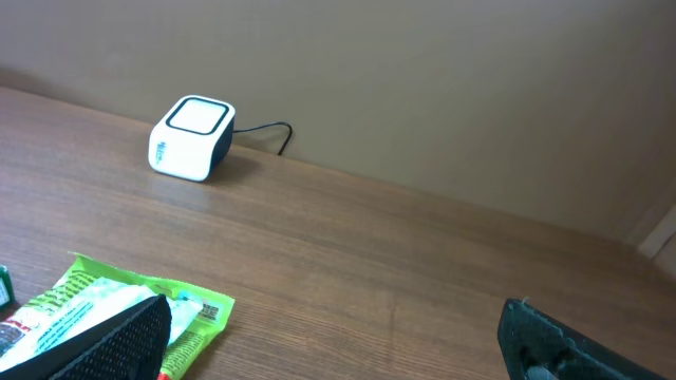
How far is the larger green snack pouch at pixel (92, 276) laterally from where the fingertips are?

7.7 inches to the left.

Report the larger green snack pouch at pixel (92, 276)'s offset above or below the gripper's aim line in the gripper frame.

4.2 inches down.

